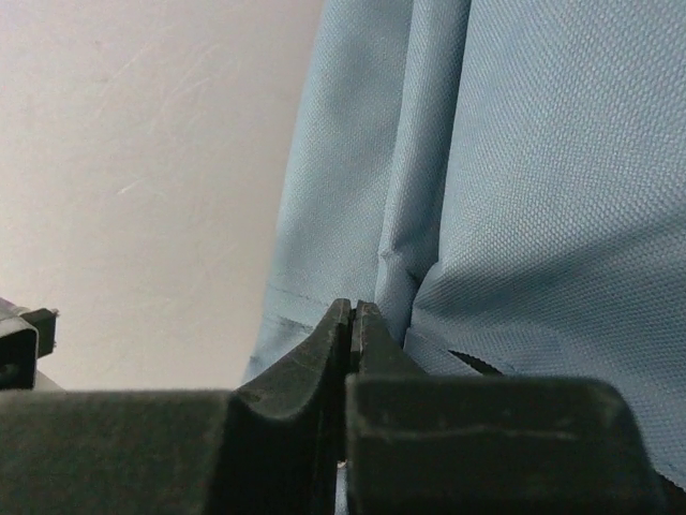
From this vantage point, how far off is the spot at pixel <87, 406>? 3.5 centimetres
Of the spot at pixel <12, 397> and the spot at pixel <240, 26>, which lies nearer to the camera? the spot at pixel <12, 397>
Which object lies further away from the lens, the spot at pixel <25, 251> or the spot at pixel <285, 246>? the spot at pixel <25, 251>
